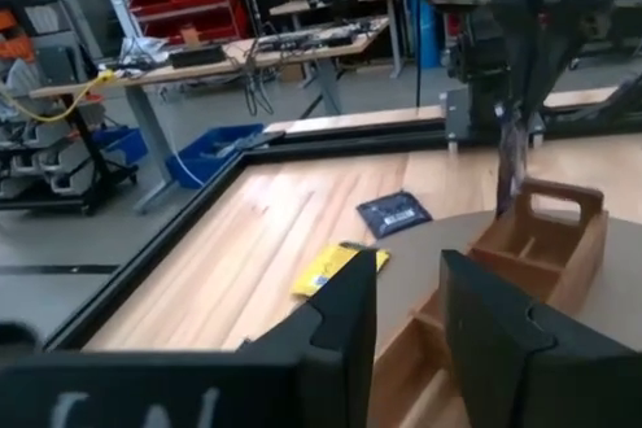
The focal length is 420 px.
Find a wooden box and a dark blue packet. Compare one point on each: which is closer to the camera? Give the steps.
Wooden box: pixel (540, 248), depth ≈ 35.2 cm
Dark blue packet: pixel (392, 213), depth ≈ 44.9 cm
Compare the depths: 35.2 < 44.9
Answer: wooden box
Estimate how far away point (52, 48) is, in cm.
207.2
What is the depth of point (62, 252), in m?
2.271
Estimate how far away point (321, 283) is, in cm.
36.2
